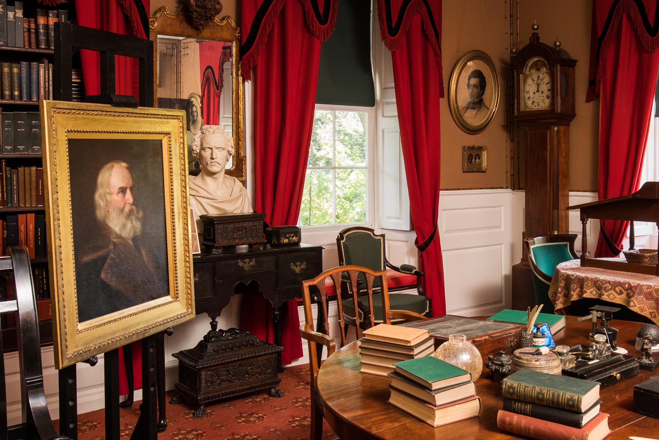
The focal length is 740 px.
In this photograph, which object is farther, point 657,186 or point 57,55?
point 657,186

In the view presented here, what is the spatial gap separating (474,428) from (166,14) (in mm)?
3509

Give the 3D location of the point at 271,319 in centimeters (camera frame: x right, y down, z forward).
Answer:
(-38, 68, 503)

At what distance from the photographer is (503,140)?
6.42 meters

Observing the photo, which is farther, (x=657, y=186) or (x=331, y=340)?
(x=657, y=186)

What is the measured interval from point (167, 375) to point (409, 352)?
287 centimetres

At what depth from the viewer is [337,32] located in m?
5.70

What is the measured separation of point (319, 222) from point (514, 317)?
3.02 meters

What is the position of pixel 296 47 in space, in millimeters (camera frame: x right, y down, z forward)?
(-210, -1167, 5063)

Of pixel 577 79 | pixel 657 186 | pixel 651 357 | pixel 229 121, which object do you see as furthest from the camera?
pixel 577 79

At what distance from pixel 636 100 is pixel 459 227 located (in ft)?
5.69

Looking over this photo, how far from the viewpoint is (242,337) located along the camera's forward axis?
4541 millimetres

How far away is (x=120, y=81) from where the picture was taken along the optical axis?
4384 mm

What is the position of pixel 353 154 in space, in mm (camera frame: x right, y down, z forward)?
(202, -519, 5930)

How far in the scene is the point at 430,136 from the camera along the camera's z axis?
5814 mm

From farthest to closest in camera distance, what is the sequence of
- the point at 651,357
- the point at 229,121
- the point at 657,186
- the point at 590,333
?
the point at 229,121, the point at 657,186, the point at 590,333, the point at 651,357

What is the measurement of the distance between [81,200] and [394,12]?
11.6 feet

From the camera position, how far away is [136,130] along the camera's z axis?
9.53 ft

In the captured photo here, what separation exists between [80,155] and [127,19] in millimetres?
2000

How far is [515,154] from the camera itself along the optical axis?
6415 millimetres

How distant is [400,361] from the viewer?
7.43ft

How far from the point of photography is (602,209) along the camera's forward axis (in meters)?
4.39

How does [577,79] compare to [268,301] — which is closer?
[268,301]
